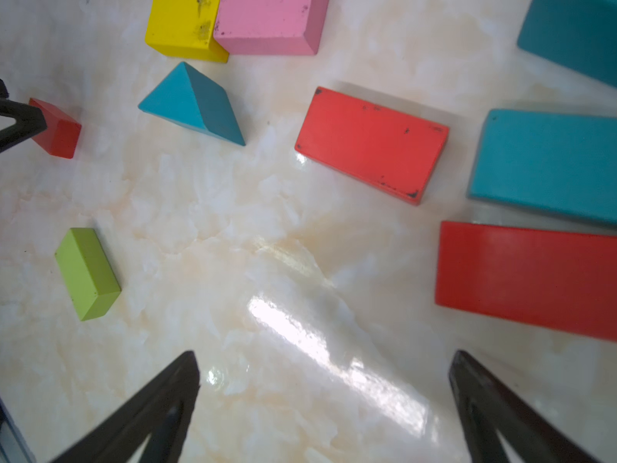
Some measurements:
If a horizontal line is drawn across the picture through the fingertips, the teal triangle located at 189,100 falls above it.
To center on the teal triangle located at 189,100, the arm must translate left.
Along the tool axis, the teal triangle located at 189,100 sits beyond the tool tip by 8 cm.
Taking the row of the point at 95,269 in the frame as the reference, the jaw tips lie below it.
